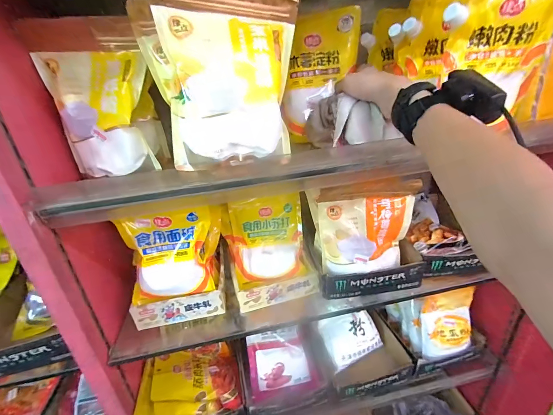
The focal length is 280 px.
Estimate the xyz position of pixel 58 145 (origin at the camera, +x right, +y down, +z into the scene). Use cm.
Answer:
(-29.0, -8.2, 37.3)

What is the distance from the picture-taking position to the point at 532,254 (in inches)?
7.56

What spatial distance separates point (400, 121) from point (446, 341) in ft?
1.704

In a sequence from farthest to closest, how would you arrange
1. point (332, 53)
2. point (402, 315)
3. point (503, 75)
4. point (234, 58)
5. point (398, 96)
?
point (402, 315), point (332, 53), point (503, 75), point (398, 96), point (234, 58)

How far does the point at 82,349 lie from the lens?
0.381 metres

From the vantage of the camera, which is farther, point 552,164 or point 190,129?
point 552,164

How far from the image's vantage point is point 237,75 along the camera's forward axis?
0.979 ft

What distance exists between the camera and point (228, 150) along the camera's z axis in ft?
1.036

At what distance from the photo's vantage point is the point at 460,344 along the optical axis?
1.935 ft

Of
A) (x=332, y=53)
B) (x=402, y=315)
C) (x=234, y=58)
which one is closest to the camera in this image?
(x=234, y=58)

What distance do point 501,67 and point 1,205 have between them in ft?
1.994

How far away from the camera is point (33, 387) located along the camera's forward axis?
2.013ft

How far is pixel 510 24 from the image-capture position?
1.115 ft

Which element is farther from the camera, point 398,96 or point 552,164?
point 552,164

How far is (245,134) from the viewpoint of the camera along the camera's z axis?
31.7 cm

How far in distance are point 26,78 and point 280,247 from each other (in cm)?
44.2

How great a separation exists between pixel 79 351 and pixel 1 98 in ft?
1.057

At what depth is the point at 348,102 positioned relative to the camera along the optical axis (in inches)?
15.72

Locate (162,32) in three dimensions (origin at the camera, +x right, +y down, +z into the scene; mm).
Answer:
(-117, -180, 287)

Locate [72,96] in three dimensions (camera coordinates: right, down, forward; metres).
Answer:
(-0.258, -0.141, 0.354)

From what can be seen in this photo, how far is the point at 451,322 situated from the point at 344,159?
469 mm

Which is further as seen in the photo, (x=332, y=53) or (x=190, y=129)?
(x=332, y=53)

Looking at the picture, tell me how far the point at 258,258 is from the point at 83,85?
379 mm
